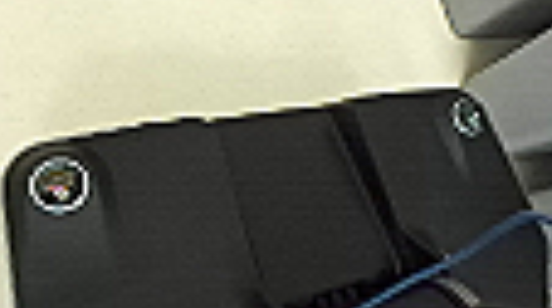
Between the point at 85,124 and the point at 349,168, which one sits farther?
the point at 85,124

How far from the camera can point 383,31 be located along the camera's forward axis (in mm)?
1022

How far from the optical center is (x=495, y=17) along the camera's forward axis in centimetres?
104.2

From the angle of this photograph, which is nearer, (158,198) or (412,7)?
(158,198)

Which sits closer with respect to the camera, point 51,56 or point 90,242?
point 90,242

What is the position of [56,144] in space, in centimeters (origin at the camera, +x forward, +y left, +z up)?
(44.3, 22.2, 1.0)

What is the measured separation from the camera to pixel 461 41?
3.615 ft

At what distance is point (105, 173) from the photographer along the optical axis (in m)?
0.453

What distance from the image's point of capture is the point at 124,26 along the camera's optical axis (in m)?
0.807

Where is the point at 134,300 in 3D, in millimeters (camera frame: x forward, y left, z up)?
(424, 137, -142)

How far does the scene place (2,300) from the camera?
62.7cm

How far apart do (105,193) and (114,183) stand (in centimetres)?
1.4

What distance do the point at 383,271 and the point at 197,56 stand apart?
0.531 meters

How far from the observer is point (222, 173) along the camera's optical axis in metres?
0.490

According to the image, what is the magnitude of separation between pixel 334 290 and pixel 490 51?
0.886 m

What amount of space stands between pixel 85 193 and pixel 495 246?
1.649 ft

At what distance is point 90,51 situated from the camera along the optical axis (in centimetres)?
77.1

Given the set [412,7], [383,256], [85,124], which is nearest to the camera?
[383,256]

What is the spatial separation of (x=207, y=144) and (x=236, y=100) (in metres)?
0.365

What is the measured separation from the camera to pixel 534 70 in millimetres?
903

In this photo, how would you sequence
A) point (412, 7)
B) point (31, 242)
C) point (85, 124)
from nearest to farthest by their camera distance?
point (31, 242), point (85, 124), point (412, 7)

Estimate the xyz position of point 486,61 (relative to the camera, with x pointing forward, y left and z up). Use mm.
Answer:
(1112, -520, 230)

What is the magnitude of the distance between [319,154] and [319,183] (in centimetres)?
4.3
